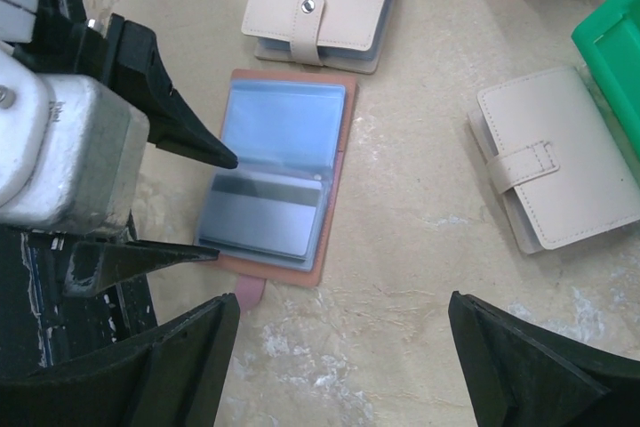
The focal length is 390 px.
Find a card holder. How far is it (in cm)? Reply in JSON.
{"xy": [563, 181], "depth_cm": 22.2}
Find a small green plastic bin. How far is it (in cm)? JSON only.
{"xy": [639, 49], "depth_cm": 21.2}
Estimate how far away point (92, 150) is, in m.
0.102
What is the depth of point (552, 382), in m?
0.075
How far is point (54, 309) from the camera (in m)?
0.314
